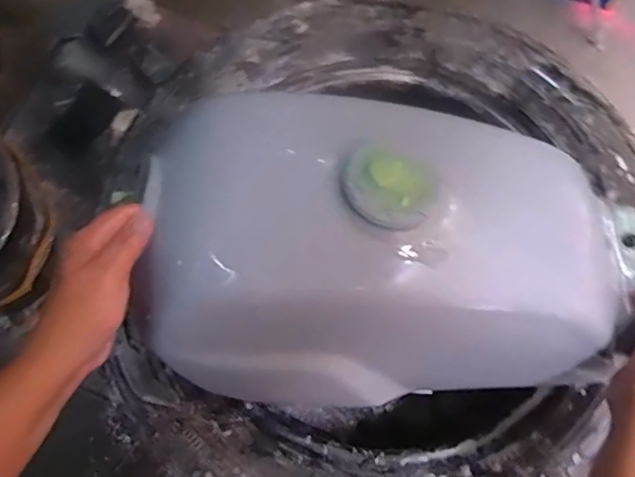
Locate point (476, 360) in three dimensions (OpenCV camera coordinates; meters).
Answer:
(0.144, 0.110, 0.504)

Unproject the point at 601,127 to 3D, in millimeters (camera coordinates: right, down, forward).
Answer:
(331, -130, 654)

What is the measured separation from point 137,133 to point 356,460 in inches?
17.25

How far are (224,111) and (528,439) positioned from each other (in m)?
0.438

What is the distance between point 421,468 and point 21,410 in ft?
1.243

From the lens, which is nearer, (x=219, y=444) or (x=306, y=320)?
(x=306, y=320)

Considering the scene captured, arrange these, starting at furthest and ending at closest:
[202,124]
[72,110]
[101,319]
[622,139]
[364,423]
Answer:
[72,110], [364,423], [622,139], [202,124], [101,319]

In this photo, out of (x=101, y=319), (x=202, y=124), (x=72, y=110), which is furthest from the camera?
(x=72, y=110)

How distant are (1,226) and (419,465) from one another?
0.517 meters

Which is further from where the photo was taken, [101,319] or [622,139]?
[622,139]

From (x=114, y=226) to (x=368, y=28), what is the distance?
1.349ft

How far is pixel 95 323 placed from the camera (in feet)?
1.320

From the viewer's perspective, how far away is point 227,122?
1.527ft

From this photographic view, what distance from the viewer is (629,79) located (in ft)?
5.867

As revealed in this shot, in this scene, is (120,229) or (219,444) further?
(219,444)

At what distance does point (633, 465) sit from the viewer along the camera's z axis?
0.412 meters

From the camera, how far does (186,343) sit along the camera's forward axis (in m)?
0.449

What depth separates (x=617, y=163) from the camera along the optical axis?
0.644 m

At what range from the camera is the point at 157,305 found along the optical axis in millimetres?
442

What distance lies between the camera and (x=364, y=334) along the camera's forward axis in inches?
18.04

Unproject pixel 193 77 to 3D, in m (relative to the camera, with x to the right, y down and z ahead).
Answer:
(-0.148, -0.190, 0.655)

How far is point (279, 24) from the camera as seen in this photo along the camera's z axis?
683 millimetres

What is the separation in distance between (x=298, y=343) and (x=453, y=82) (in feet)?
1.327
